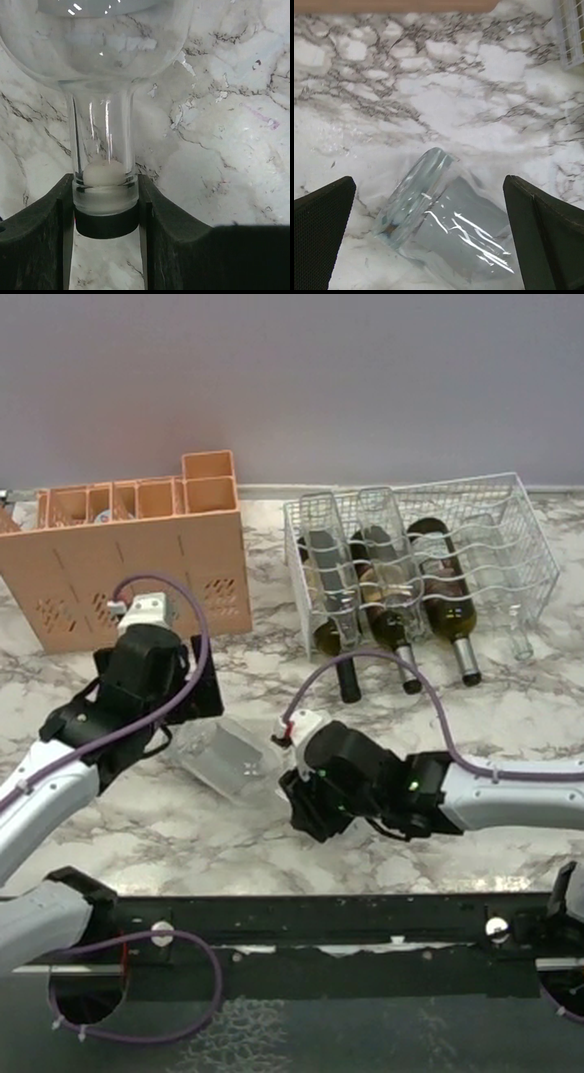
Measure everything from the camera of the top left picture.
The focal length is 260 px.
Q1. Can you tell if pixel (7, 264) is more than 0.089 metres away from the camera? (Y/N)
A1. N

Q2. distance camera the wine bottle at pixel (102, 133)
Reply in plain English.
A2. From the viewpoint of this photo, the wine bottle at pixel (102, 133) is 0.140 metres away.

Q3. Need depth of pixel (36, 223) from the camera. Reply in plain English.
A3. The range from the camera to pixel (36, 223) is 0.075 metres.

